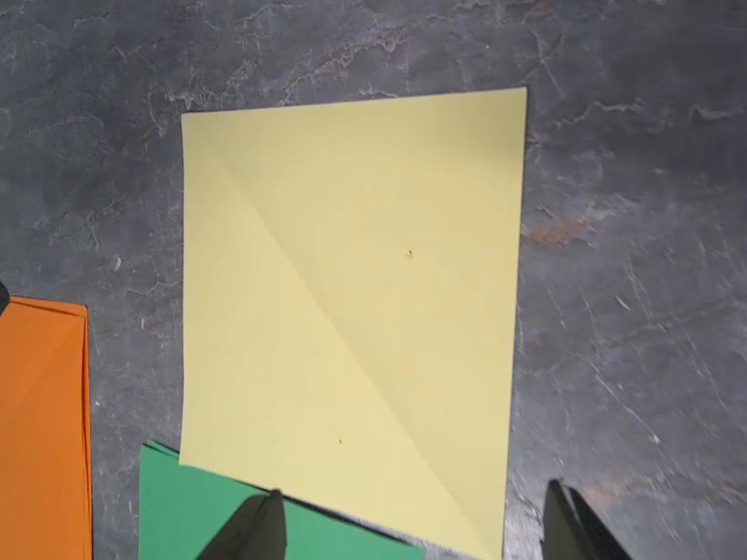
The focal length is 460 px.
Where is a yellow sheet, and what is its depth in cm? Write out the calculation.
Position in the image: (353, 220)
Opposite edges: (334, 509), (354, 102)
Apparent size = √((354 - 334)² + (509 - 102)²) = 407 px
Physical size ≈ 18.9 cm
Depth = focal length · physical size / apparent size = 460 · 18.9 / 407 = 21.4 cm
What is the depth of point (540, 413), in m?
0.194
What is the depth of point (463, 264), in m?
0.203
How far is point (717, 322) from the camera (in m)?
0.168
